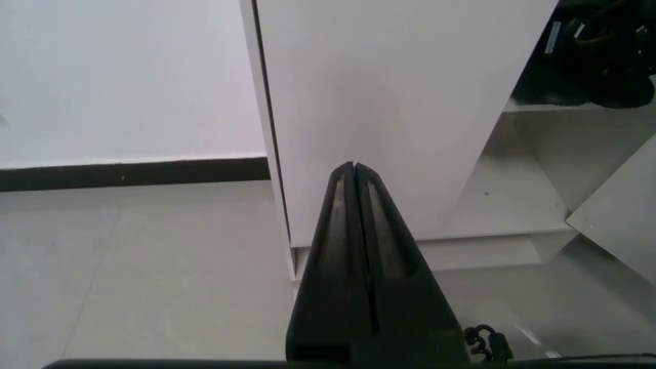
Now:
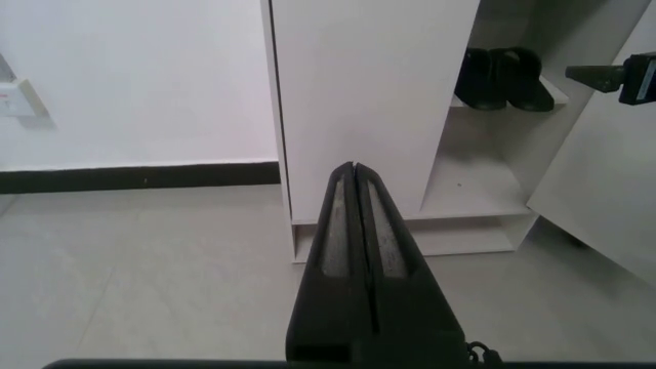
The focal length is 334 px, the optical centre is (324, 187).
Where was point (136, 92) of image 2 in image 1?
[97, 80]
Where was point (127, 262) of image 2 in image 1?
[102, 278]
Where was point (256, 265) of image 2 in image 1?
[249, 282]
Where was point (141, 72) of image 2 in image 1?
[100, 55]
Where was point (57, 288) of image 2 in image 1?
[23, 310]
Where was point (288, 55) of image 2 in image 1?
[274, 55]
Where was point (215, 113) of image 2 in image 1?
[195, 103]
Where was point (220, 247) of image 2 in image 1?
[208, 259]
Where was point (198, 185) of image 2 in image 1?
[182, 182]
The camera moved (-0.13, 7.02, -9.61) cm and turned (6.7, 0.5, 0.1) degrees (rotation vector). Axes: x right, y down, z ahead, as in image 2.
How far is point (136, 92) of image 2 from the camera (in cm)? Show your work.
Match in image 1: (97, 80)
Lens distortion: small
With the camera's turn undone = (97, 80) rotated by (-6.7, -0.5, -0.1) degrees = (99, 122)
Parallax in x = 99 − 136 = -37 px
Pixels from centre = 99 − 324 = -225 px
Depth = (focal length × move right − pixels from centre × move ahead) / parallax = (334 × (-0.13) − (-225) × (-9.61)) / (-37) = (-43.42 − 2162.25) / (-37) = -2205.67 / (-37) = 59.6 cm
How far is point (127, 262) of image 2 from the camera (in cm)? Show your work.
Match in image 1: (102, 278)
Lens distortion: small
With the camera's turn undone = (102, 278) rotated by (-6.7, -0.5, -0.1) degrees = (89, 323)
Parallax in y = 323 − 262 = 61 px
Pixels from centre = 323 − 187 = 136 px
Depth = (focal length × move down − pixels from centre × move ahead) / parallax = (334 × 7.02 − 136 × (-9.61)) / 61 = (2344.68 − (-1306.96)) / 61 = 3651.64 / 61 = 59.9 cm
